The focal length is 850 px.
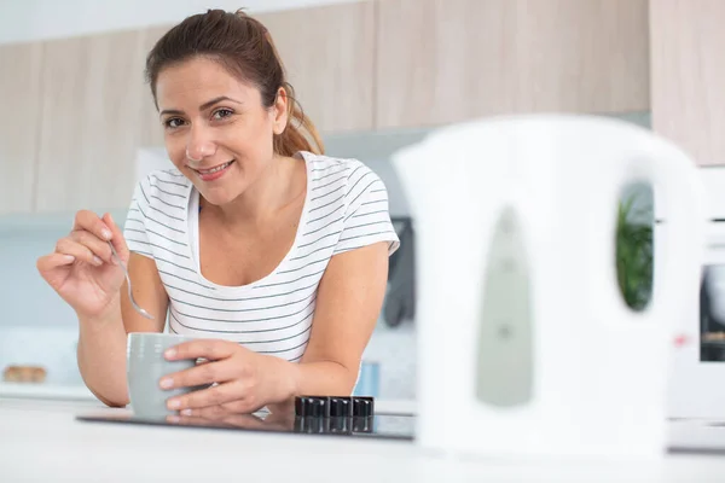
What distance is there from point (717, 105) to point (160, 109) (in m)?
1.70

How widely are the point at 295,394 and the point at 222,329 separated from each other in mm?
409

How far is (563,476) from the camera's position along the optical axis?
40 cm

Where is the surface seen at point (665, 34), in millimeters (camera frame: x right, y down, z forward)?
(893, -611, 2510)

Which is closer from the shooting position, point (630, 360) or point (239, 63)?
point (630, 360)

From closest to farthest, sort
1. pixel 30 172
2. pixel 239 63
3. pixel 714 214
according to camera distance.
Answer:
1. pixel 239 63
2. pixel 714 214
3. pixel 30 172

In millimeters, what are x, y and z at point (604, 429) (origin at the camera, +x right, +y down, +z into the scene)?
(129, 100, 452)

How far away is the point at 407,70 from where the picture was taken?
3018 millimetres

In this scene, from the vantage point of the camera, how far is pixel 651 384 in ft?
1.50

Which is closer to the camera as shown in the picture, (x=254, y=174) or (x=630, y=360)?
(x=630, y=360)

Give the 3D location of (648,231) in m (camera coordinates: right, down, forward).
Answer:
(0.86, -0.03, 2.57)

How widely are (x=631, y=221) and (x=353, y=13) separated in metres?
1.24

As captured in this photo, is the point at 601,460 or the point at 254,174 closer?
the point at 601,460

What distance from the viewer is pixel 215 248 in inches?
58.8

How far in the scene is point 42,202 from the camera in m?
3.63

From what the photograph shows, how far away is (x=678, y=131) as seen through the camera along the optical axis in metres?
2.46

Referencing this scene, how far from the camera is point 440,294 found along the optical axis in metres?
0.48

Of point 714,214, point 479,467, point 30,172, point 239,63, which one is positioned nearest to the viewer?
point 479,467

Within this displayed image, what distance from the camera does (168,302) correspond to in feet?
4.94

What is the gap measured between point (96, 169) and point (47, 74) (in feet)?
1.68

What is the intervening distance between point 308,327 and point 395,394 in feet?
6.40

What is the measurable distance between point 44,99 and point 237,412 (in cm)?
315

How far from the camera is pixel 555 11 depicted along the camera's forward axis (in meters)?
2.84
